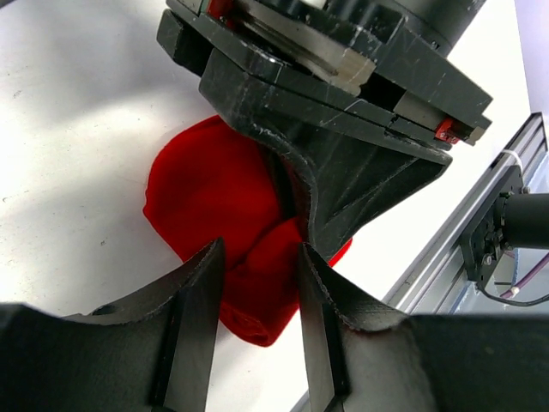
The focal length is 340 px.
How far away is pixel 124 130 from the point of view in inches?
5.41

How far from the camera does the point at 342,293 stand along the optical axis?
8.9 cm

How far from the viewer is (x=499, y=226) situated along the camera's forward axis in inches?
14.75

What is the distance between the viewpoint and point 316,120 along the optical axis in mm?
82

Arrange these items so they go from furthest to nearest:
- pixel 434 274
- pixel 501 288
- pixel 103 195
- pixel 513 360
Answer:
pixel 501 288 → pixel 434 274 → pixel 103 195 → pixel 513 360

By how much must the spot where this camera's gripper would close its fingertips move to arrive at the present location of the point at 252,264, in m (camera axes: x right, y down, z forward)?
(-0.003, 0.008, 0.003)

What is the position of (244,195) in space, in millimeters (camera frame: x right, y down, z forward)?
(-14, -6, 161)

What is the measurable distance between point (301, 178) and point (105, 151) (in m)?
0.082

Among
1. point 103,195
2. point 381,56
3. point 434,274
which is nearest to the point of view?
point 381,56

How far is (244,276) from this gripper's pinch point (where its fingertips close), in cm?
1.5

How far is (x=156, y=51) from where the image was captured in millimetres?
146

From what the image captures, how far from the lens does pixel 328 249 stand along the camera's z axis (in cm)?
15.9

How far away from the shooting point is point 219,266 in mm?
131

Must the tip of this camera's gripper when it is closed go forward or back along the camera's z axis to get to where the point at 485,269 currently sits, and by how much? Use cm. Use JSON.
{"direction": "forward", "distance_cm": 21.0}

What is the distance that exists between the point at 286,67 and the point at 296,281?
0.310 ft

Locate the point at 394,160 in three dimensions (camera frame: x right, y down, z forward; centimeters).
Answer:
(4.5, -1.8, 12.4)

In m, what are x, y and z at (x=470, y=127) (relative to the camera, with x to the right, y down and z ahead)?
(0.067, -0.027, 0.113)

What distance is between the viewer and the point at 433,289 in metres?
0.303

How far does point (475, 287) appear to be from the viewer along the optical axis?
0.356 meters

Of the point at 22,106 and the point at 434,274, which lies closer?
the point at 22,106

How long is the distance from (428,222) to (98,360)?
30.4cm

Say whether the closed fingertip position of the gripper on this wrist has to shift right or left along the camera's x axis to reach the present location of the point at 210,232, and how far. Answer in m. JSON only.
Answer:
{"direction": "left", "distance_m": 0.023}

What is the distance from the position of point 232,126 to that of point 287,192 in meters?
0.082

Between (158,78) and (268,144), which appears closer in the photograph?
(268,144)

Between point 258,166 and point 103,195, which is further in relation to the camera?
point 258,166

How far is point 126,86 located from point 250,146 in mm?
59

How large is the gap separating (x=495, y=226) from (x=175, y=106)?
0.375 m
